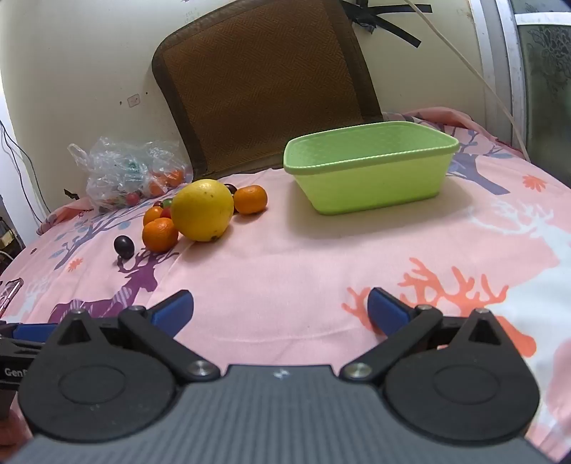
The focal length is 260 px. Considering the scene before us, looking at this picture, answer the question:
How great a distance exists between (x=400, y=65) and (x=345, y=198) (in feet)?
1.23

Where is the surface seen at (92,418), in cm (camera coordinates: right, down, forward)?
(-3.7, 3.8, 3.2)

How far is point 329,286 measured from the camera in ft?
0.57

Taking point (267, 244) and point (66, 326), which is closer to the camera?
point (66, 326)

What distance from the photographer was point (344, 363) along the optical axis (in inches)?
4.88

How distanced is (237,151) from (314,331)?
1.439ft

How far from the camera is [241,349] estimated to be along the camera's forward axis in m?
0.15

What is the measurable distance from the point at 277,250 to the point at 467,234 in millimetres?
159

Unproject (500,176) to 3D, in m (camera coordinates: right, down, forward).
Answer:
(0.262, -0.061, 0.228)

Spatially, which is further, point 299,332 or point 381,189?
point 381,189

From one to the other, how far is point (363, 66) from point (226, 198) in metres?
0.36

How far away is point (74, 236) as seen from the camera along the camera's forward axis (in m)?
0.43

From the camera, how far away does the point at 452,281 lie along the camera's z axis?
14.2cm

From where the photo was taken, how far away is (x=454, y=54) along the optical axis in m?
0.36

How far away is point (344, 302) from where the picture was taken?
15.8cm

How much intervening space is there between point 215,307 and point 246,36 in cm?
46.2

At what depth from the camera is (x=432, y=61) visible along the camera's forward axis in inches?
15.14

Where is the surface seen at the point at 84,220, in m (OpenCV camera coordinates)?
(-0.472, -0.019, 0.524)

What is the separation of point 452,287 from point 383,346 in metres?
0.11

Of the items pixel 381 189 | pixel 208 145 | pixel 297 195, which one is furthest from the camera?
pixel 208 145

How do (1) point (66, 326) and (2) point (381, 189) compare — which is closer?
(1) point (66, 326)

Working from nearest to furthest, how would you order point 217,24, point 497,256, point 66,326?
point 66,326, point 497,256, point 217,24

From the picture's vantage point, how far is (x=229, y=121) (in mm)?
488
